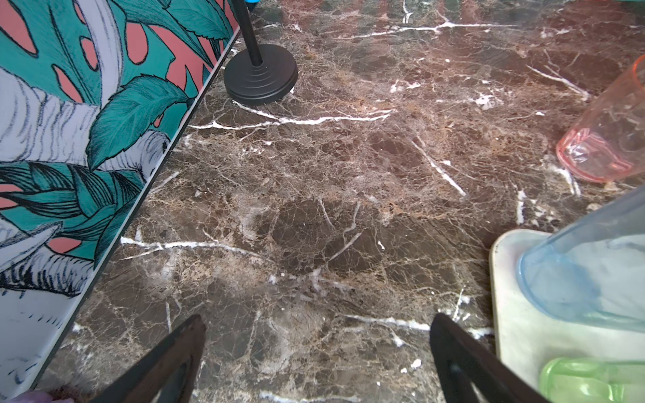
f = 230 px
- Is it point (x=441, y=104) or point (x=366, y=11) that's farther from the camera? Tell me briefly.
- Looks like point (x=366, y=11).
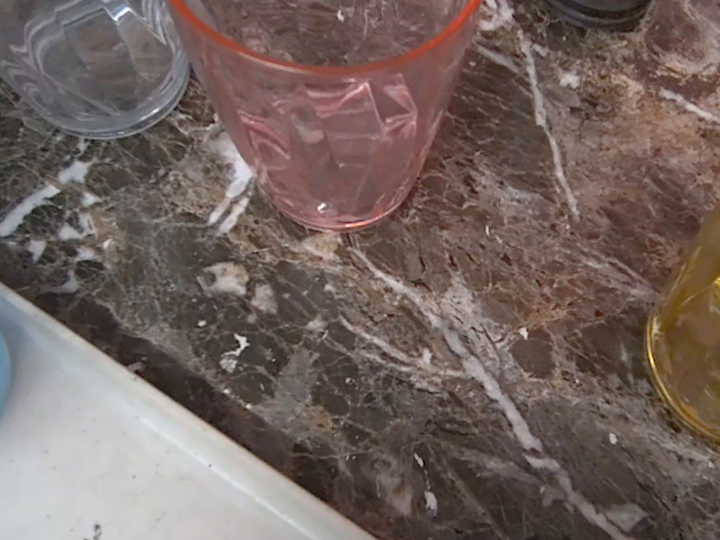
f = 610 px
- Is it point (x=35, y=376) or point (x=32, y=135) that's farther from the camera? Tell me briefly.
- Looks like point (x=32, y=135).
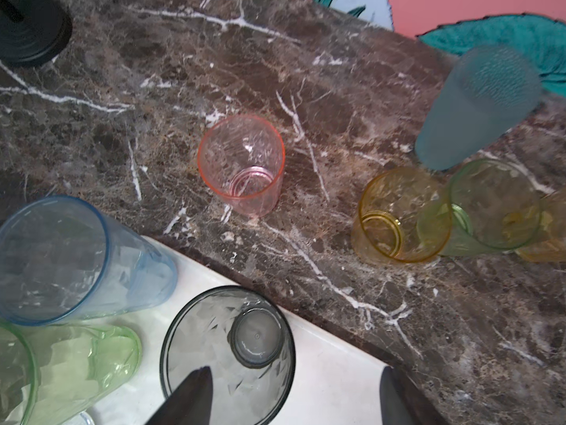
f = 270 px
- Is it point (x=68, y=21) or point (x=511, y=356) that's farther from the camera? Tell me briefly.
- Looks like point (x=68, y=21).
